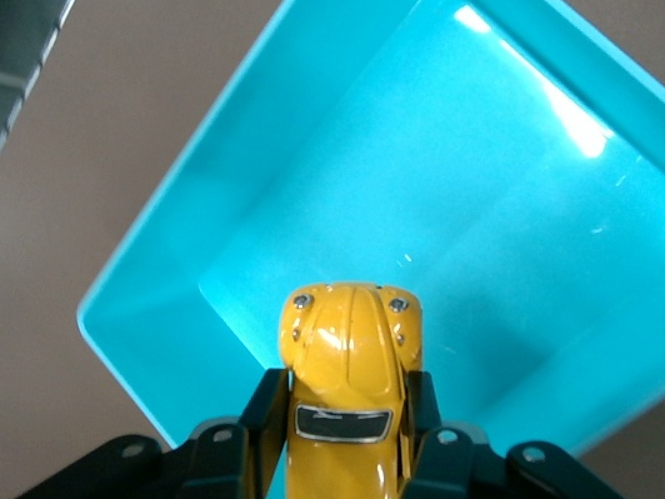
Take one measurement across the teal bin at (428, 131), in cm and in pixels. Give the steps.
True size ≈ 25.7 cm
Edges: (220, 98), (611, 430)
Size in pixels = √((611 - 220)² + (430 - 98)²) = 513 px
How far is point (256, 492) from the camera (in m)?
0.12
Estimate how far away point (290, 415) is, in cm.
15.0
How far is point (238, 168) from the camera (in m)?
0.32
